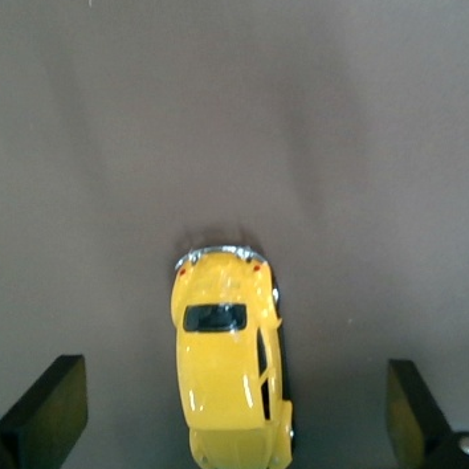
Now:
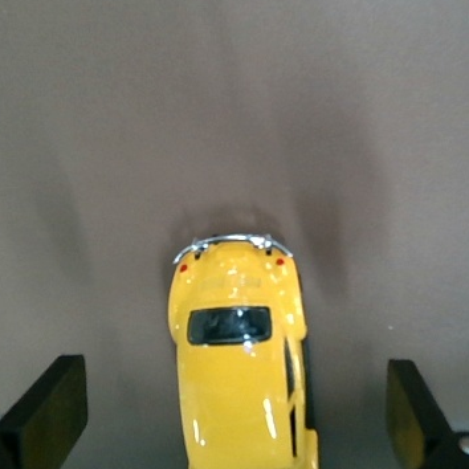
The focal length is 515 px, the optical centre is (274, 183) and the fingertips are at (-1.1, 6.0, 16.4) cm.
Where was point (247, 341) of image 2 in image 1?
[226, 329]
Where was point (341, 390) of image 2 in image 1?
[310, 369]
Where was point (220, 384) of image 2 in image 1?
[209, 363]
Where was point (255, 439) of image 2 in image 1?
[236, 406]
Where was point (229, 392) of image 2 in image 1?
[216, 370]
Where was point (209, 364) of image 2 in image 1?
[200, 348]
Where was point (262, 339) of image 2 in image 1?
[240, 329]
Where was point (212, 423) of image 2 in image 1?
[204, 393]
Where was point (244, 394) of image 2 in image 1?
[227, 371]
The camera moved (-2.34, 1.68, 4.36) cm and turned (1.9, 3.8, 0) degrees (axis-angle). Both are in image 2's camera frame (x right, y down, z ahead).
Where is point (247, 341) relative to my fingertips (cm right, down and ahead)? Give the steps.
In image 1: (226, 329)
Lens distortion: small
Corrected for the turn = (226, 329) rotated by (-1.9, -3.8, 0) degrees = (191, 349)
Disparity in x = 191 - 247 = -56 px
Pixels from centre = 191 - 274 = -83 px
Depth = (focal length * move right - pixels from centre * move ahead) / disparity = (515 * (-2.34) - (-83) * 4.36) / (-56) = (-1205.1 - (-361.88)) / (-56) = -843.22 / (-56) = 15.1 cm
Right of the camera = (x - centre x) * depth / focal length = (247 - 274) * 15.1 / 515 = -0.8 cm
Down from the camera = (y - centre y) * depth / focal length = (341 - 183) * 15.1 / 515 = 4.6 cm
From the fingertips = (right, down, depth) - fingertips = (-0.8, 4.6, 15.1) - (-1.1, 6.0, 16.4) = (0.3, -1.4, -1.3) cm
Between the fingers? maybe
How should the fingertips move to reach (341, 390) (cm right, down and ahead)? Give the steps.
In image 1: (310, 369)
Lens distortion: small
Corrected for the turn = (310, 369) rotated by (-1.9, -3.8, 0) degrees = (276, 388)
Disparity in x = 276 - 341 = -65 px
Pixels from centre = 276 - 274 = 2 px
Depth = (focal length * move right - pixels from centre * move ahead) / disparity = (515 * (-2.34) - 2 * 4.36) / (-65) = (-1205.1 - 8.72) / (-65) = -1213.82 / (-65) = 18.7 cm
Right of the camera = (x - centre x) * depth / focal length = (341 - 274) * 18.7 / 515 = 2.4 cm
Down from the camera = (y - centre y) * depth / focal length = (390 - 183) * 18.7 / 515 = 7.5 cm
From the fingertips = (right, down, depth) - fingertips = (2.4, 7.5, 18.7) - (-1.1, 6.0, 16.4) = (3.5, 1.5, 2.3) cm
Between the fingers? no
